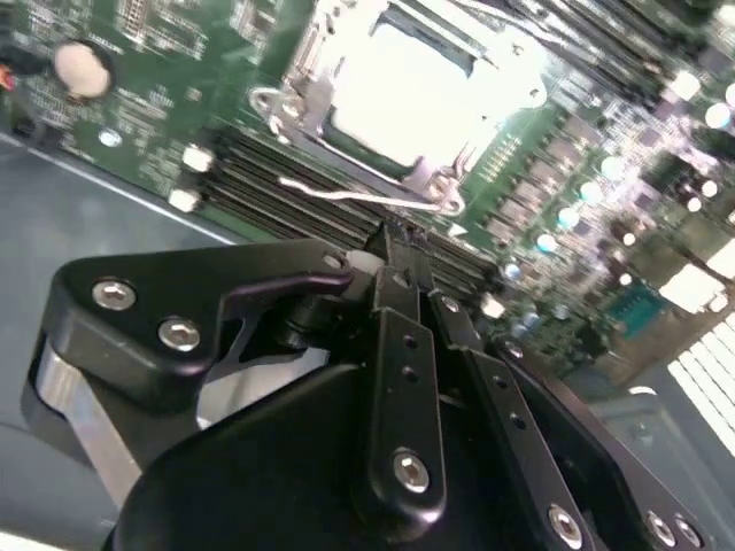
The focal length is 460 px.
Input: Is pixel x=666, y=21 more distant from the camera than 0.3 meters? Write 1 for yes and 0 for no.
Output: 0
Input: Which object lies further away from the lens, pixel x=447, y=123 or pixel x=362, y=326?
Output: Of pixel x=447, y=123 and pixel x=362, y=326, the one farther from the camera is pixel x=447, y=123.
Input: Length of the straight line joining pixel x=447, y=123 and pixel x=532, y=36? (Unit: meters)
Output: Straight-line distance, pixel x=447, y=123 to pixel x=532, y=36: 0.043 meters.
Input: Guess how far pixel x=208, y=287 is from the lens. (Unit: meters)
Output: Pixel x=208, y=287 appears at a camera distance of 0.082 meters.
Input: Based on this photo, what's the distance between pixel x=362, y=326 and pixel x=633, y=77? (Unit: meters)
Output: The segment joining pixel x=362, y=326 and pixel x=633, y=77 has a length of 0.151 meters.
Input: depth from camera for pixel x=532, y=36
(Unit: meters)
Output: By my estimate, pixel x=532, y=36 is 0.169 meters from the camera.
Input: How far away does pixel x=472, y=35 sit from the point where this was shot? (Unit: meters)
Output: From where the picture was taken, pixel x=472, y=35 is about 0.168 meters away.
